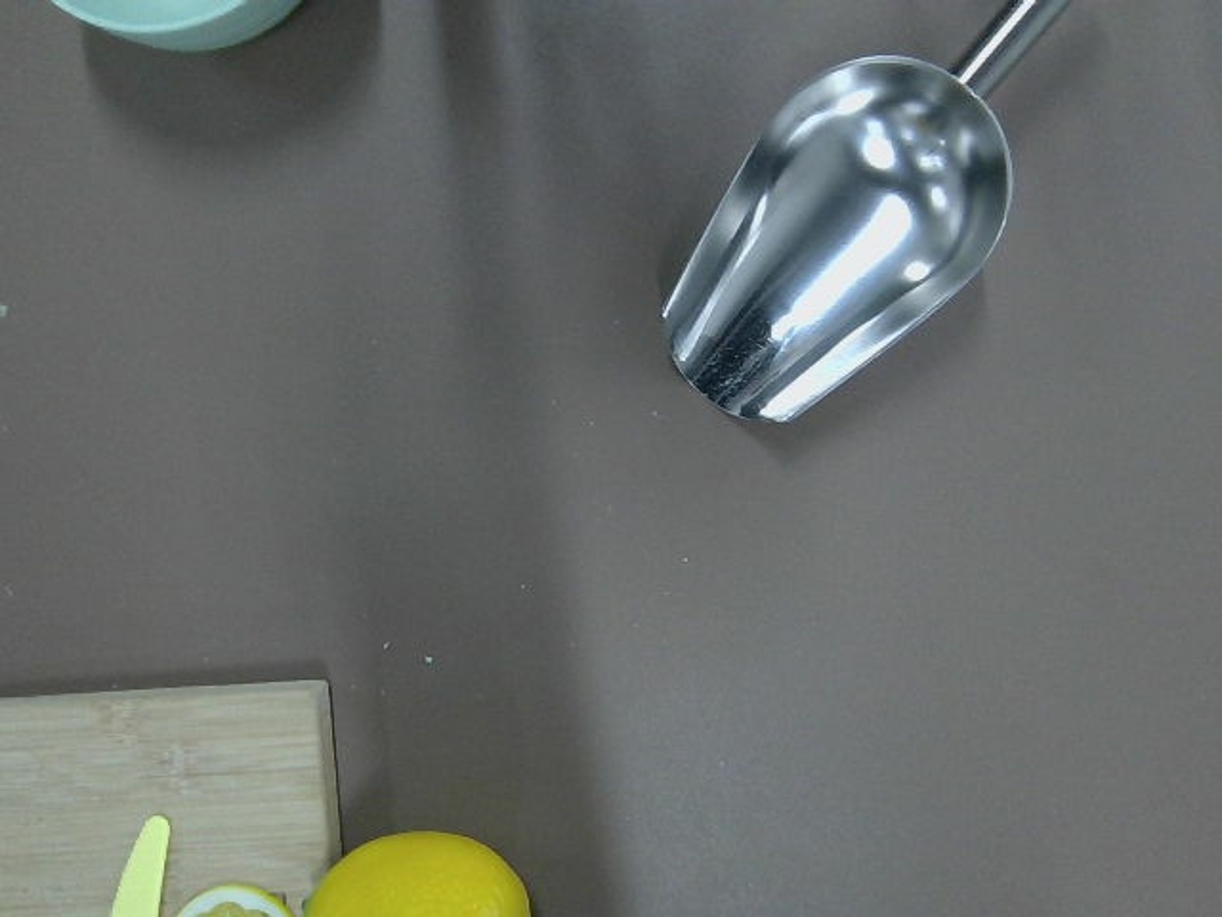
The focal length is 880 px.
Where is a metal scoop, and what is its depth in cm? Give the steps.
Position in the image: (867, 201)
Opposite edges: (771, 122), (983, 263)
Size in the image = sqrt((983 - 771)^2 + (263 - 122)^2) = 255 px
Physical size: about 9.7 cm
Depth = focal length * physical size / size in the image = 880 * 9.7 / 255 = 33.5 cm
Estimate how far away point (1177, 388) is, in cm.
36.4
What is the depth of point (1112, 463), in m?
0.365
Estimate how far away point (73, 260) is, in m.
0.395
